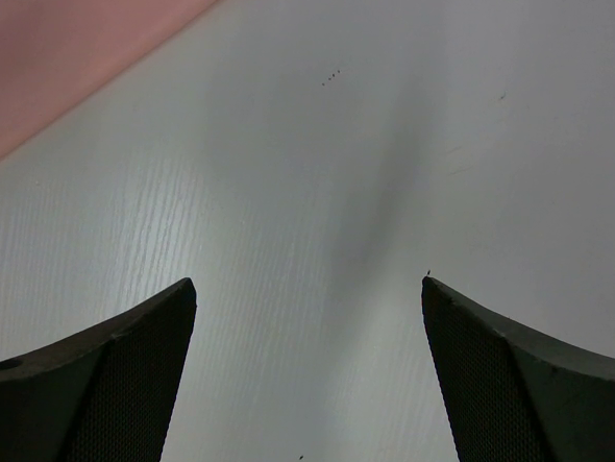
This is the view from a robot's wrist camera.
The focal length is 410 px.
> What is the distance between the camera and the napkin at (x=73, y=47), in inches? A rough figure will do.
10 in
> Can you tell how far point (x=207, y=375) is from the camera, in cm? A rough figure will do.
27 cm
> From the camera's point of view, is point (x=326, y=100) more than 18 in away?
No
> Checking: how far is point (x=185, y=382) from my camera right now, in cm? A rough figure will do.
27 cm
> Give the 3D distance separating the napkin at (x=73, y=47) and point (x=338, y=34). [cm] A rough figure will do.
17 cm
